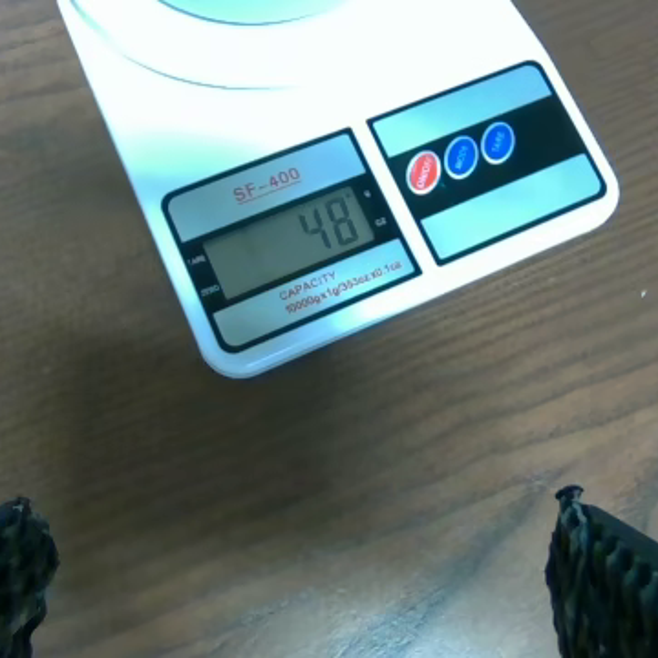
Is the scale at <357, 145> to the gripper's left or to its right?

right

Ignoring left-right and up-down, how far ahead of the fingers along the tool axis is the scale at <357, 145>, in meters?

0.134 meters

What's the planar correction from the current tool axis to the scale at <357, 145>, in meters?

0.019 meters right, 0.040 meters up

